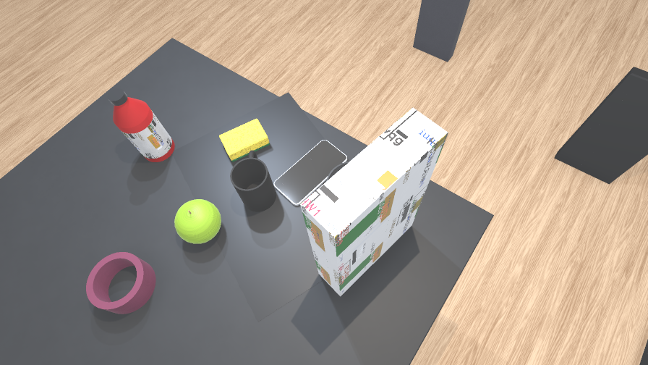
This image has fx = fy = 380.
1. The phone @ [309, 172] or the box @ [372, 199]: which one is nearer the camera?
The box.
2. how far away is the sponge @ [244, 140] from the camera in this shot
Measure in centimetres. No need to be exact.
80 cm.
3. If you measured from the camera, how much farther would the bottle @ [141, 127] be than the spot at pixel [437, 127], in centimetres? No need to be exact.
27 cm.
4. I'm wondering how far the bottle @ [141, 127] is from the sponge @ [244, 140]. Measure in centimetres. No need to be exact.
20 cm.
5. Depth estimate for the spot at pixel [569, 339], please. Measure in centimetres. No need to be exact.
135 cm.
